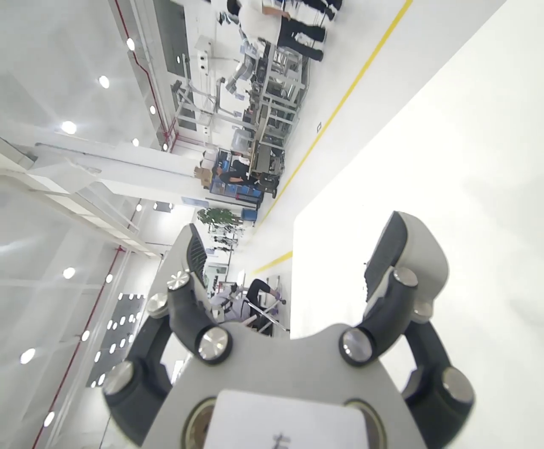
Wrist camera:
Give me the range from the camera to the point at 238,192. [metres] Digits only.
5.442
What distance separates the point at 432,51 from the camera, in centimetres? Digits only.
123.9
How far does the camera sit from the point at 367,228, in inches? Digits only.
19.1
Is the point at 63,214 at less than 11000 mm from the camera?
Yes
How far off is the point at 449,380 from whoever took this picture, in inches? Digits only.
2.4
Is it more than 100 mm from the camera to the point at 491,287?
Yes
